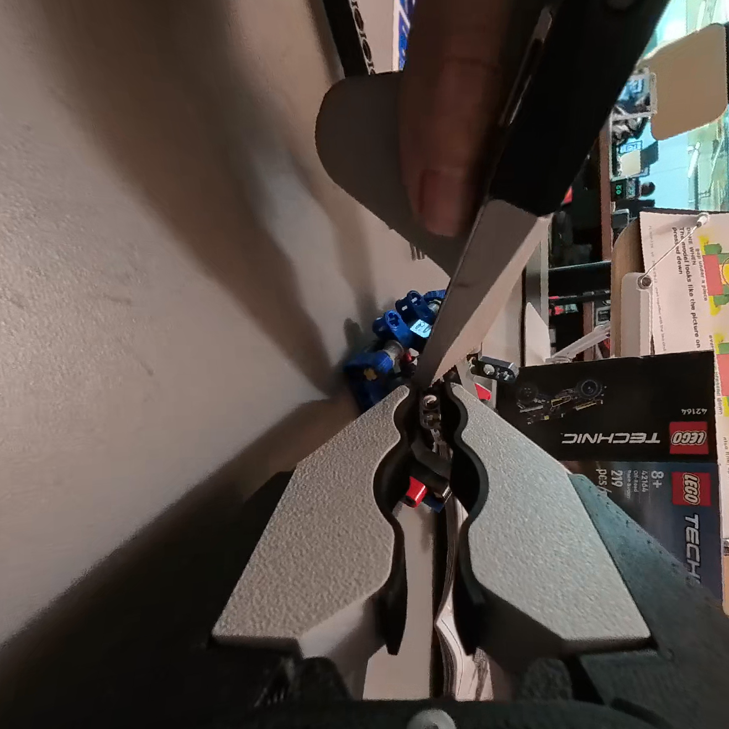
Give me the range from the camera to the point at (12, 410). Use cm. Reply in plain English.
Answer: The point at (12, 410) sits about 7.8 centimetres away.
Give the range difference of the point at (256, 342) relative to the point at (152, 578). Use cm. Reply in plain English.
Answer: By about 3.2 centimetres.
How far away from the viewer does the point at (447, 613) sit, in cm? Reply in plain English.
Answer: Close to 20.9 centimetres.
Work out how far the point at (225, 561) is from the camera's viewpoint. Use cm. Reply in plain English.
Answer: Approximately 7.5 centimetres.
